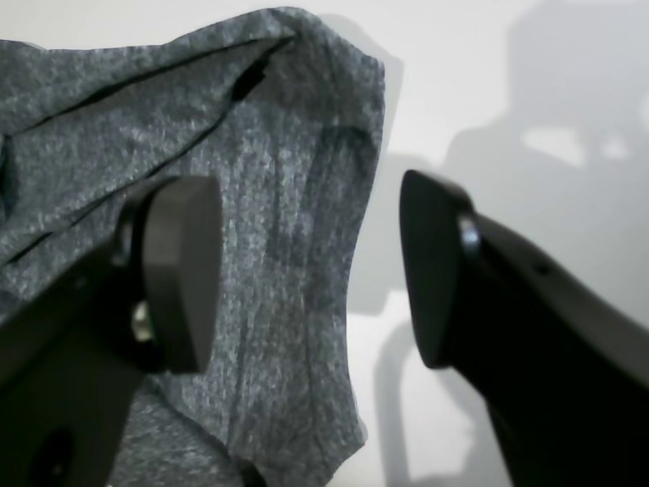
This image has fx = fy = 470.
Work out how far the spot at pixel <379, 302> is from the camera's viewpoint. approx. 21.4 cm
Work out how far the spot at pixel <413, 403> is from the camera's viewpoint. approx. 21.3 cm
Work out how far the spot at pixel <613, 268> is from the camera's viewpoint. approx. 19.8 cm
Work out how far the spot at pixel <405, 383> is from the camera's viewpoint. approx. 21.3 cm
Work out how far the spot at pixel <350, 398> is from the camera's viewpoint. approx. 21.5 cm
